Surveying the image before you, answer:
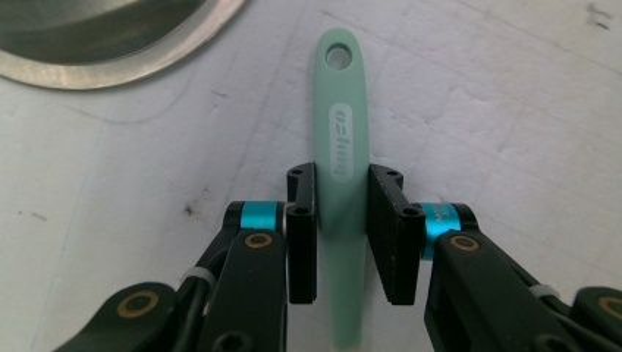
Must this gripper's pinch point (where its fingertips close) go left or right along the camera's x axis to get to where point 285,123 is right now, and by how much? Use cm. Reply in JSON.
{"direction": "left", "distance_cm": 1.8}

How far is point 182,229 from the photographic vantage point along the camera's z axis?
0.114 metres

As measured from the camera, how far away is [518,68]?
3.97 inches

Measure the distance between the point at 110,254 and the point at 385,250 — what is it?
10.1 centimetres

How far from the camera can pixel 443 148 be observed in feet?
0.347

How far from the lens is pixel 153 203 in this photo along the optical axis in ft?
0.372

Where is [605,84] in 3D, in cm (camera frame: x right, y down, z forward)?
(9.3, -2.9, 10.0)

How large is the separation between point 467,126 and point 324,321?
0.085m

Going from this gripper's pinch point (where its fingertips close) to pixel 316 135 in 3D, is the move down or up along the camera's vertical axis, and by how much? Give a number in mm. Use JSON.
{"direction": "up", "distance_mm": 20}

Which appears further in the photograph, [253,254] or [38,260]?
[38,260]

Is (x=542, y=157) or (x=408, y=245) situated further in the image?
(x=542, y=157)

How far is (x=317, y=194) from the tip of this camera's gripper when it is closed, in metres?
0.023

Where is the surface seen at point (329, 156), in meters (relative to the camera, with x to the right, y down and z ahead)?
(0.005, -0.006, 0.090)

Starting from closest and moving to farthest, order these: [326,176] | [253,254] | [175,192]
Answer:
[253,254], [326,176], [175,192]

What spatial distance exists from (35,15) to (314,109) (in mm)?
92

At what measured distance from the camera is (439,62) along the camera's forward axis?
0.102 metres

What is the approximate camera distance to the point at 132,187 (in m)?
0.113

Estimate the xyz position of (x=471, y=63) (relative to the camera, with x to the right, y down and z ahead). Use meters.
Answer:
(0.051, -0.036, 0.101)

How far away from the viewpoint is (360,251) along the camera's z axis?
9.3cm

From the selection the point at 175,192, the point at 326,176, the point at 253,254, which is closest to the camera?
the point at 253,254

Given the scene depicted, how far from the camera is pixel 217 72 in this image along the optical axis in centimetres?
10.6

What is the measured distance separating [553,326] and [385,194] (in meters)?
0.039

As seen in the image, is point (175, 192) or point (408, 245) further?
point (175, 192)

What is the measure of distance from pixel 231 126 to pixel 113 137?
0.042 meters

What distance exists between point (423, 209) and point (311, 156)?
0.146 feet

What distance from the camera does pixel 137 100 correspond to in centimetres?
10.8

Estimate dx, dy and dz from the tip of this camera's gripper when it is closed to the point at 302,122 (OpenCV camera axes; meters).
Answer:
(-0.012, -0.025, -0.007)
